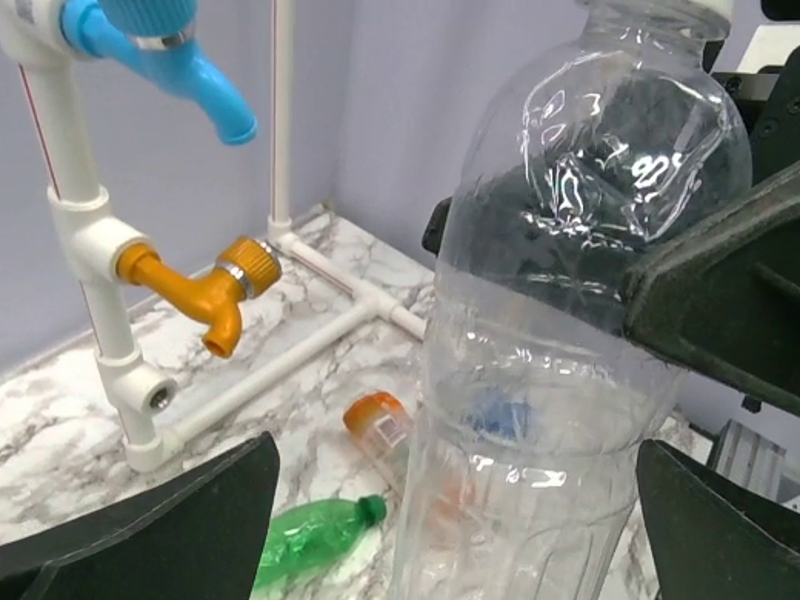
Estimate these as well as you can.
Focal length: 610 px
> Moving the blue tap near <173, 53> and the orange tap near <219, 291> only sideways so that one eclipses the other as seen from the camera, which does the eclipsing, the blue tap near <173, 53> or the orange tap near <219, 291>?
[1] the blue tap
[2] the orange tap
1
> To protect a centred gripper from the blue tap near <173, 53>, on which side should a bumper pad go, right or left?
[1] left
[2] right
1
> Counting everything to the gripper's left as seen by the camera, is the blue tap near <173, 53> one of the things counted?
[1] no
[2] yes
2
> Towing the orange tap near <219, 291> and the blue tap near <173, 53> away from the lens together, is the blue tap near <173, 53> the trailing one?
[1] yes
[2] no
1
